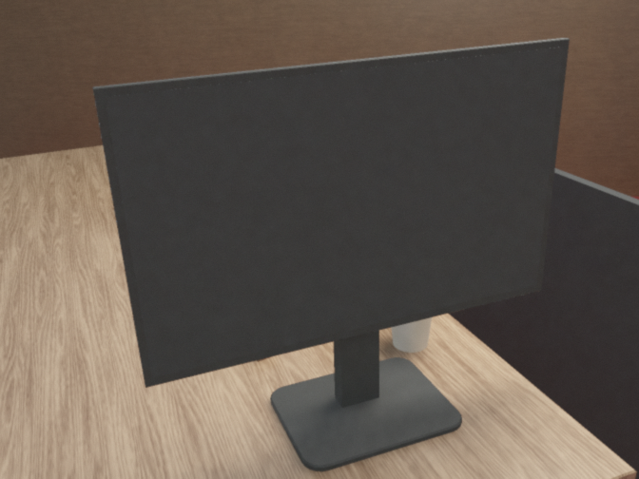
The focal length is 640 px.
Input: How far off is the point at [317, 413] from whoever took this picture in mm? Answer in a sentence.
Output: It's 845 mm away.
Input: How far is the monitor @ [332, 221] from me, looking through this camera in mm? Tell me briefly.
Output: Depth: 735 mm.
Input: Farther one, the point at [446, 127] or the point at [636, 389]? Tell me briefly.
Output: Farther: the point at [636, 389]
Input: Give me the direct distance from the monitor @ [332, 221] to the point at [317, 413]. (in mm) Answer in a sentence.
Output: I get 274 mm.
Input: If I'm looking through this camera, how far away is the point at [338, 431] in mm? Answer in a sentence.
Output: I'd estimate 812 mm.
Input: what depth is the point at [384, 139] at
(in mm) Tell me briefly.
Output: Roughly 722 mm from the viewpoint.
